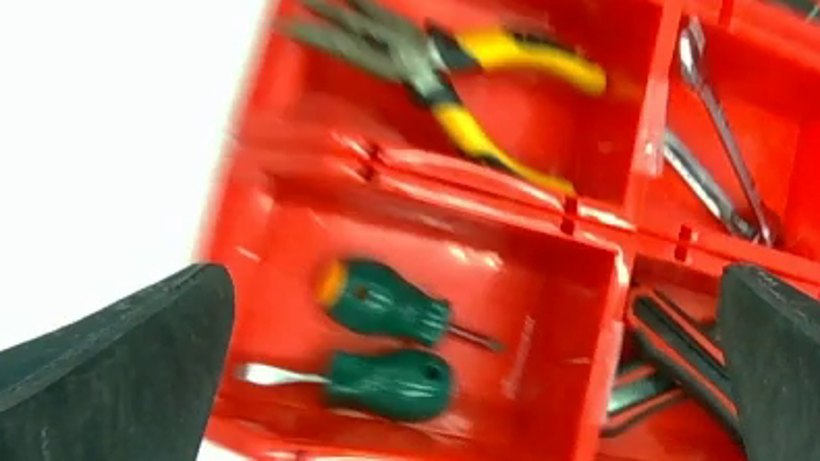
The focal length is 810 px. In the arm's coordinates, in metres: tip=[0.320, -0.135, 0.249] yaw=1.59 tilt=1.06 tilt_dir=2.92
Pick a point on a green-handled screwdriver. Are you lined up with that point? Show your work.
Green-handled screwdriver: at (403, 385)
Going straight down, the gripper lands at: (286, 290)
Offset right in the picture ≈ 0.048 m
Offset up in the picture ≈ -0.043 m
Picture right, in the arm's axes = (cos(yaw), sin(yaw)) = (cos(1.59), sin(1.59)) = (-0.019, 1.000)
Picture up, in the arm's axes = (-sin(yaw), cos(yaw)) = (-1.000, -0.019)
Move = offset right × picture right + offset up × picture up = 0.048 × (-0.019, 1.000) + (-0.043) × (-1.000, -0.019) = (0.042, 0.049) m
Goal = tip + move = (0.320, -0.135) + (0.042, 0.049) = (0.362, -0.086) m
Distance to move = √(0.042² + 0.049²) = 0.065 m
Lined up (within 0.02 m)? 0.065 ≥ 0.02, so no
